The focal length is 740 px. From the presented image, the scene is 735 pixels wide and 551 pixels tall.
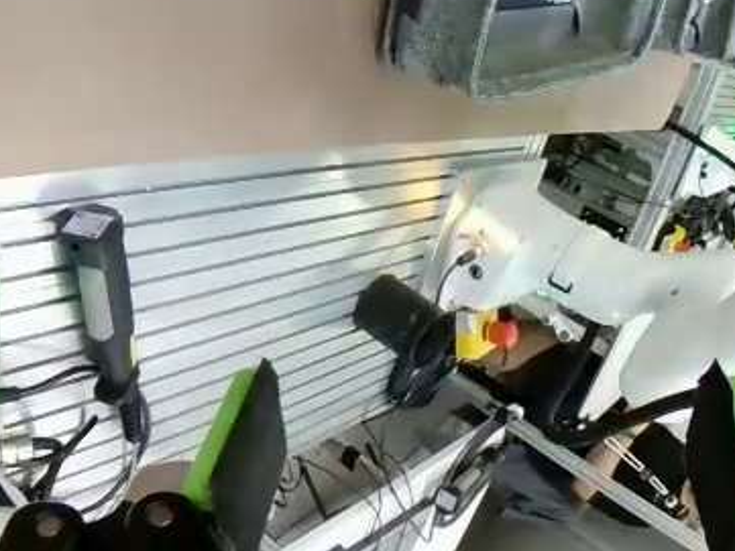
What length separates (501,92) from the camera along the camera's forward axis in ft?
1.769

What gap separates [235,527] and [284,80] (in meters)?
0.411

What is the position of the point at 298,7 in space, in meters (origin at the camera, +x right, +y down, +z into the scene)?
(-0.048, -0.177, 0.467)

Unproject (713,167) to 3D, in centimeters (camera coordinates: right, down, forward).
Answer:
(101.5, -30.7, 199.1)

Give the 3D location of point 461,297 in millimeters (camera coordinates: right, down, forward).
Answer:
(136, 33, 1070)

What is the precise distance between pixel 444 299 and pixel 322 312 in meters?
0.250

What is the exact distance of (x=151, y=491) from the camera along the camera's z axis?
0.366 feet

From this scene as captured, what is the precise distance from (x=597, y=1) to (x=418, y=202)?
39.8 centimetres

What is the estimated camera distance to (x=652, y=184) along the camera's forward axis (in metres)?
2.010

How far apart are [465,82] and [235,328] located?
0.422 m

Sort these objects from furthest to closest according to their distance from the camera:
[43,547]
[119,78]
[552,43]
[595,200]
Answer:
[595,200], [552,43], [119,78], [43,547]

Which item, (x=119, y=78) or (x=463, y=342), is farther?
(x=463, y=342)

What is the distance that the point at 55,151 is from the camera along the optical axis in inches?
14.31

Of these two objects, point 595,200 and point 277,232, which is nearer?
point 277,232

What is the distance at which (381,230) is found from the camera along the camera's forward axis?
91.0 centimetres

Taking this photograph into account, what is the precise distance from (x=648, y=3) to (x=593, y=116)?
11.30 inches

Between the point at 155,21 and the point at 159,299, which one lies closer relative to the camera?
the point at 155,21

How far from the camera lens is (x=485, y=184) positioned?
1004mm

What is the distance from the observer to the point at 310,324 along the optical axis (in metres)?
0.887

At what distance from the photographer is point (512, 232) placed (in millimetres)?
972

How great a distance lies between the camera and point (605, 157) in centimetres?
213.1

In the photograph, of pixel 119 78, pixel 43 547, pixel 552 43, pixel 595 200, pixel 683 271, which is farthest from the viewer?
pixel 595 200

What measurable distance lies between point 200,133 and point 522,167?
0.701 metres
